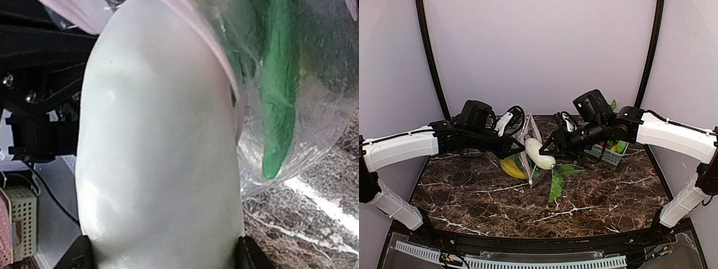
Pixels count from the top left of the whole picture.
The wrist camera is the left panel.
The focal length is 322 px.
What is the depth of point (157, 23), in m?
0.096
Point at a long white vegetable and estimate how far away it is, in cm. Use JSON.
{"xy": [159, 174], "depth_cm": 8.2}
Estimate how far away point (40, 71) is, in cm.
15.5
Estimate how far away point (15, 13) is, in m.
0.127
